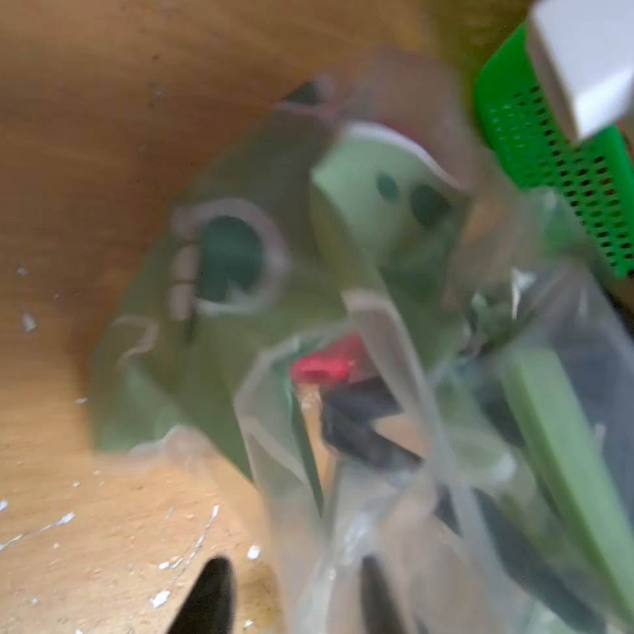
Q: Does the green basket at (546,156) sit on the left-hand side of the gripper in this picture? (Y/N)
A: N
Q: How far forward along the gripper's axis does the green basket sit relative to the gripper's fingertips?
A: approx. 276 mm
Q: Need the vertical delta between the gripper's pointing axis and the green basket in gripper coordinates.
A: 50 mm up
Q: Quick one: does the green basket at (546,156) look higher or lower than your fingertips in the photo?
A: higher
